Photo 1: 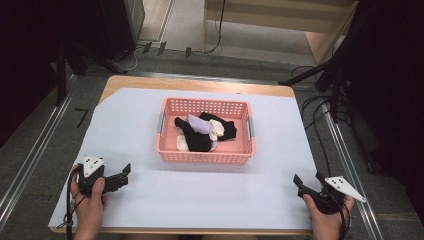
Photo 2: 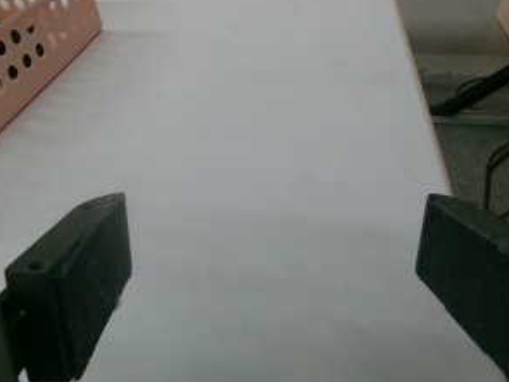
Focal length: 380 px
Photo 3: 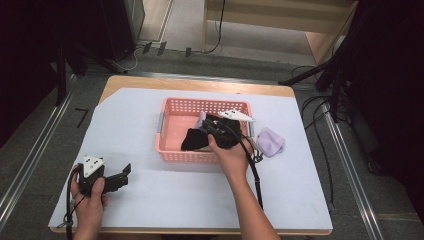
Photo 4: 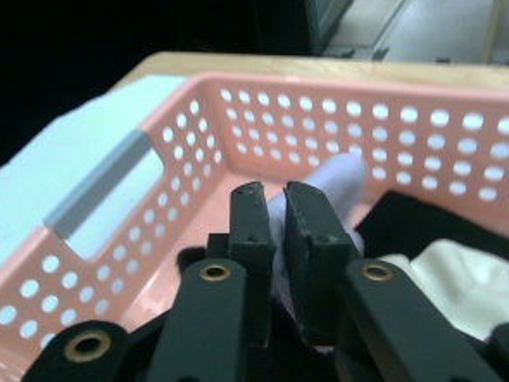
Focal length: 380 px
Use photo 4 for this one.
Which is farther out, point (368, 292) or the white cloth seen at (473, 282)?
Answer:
The white cloth seen at (473, 282)
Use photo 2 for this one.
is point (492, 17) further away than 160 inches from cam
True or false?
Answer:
False
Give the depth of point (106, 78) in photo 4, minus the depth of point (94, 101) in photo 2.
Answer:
41.5 inches
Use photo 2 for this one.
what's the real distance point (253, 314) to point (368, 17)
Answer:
10.1 inches
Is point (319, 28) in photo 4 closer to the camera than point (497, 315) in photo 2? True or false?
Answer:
False
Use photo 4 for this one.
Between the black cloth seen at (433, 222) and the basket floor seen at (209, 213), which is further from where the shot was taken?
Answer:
The basket floor
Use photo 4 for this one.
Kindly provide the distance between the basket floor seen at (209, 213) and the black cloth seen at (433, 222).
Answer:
5.9 inches
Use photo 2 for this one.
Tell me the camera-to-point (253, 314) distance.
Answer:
5.1 inches
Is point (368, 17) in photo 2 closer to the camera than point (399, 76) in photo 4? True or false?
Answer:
True
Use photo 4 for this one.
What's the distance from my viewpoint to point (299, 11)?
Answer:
54.0 inches
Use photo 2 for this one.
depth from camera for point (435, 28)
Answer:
73.3 inches
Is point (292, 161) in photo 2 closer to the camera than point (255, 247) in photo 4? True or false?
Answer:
False
